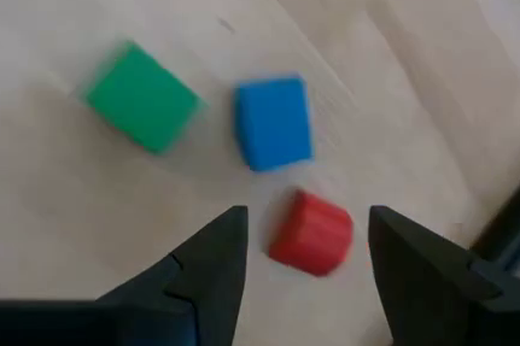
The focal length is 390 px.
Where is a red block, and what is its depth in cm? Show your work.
Pixel: (313, 233)
Edges: (280, 221), (348, 250)
Span in pixels = √((348 − 280)² + (250 − 221)²) = 74 px
Physical span ≈ 3.6 cm
Distance = focal length × physical span ÷ span in pixels = 390 × 3.6 ÷ 74 = 19.0 cm
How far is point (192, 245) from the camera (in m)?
0.078
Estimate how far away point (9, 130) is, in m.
0.158
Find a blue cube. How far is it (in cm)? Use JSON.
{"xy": [274, 122], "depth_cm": 17.2}
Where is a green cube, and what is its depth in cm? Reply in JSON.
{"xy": [141, 97], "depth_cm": 15.4}
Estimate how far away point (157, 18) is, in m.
0.172
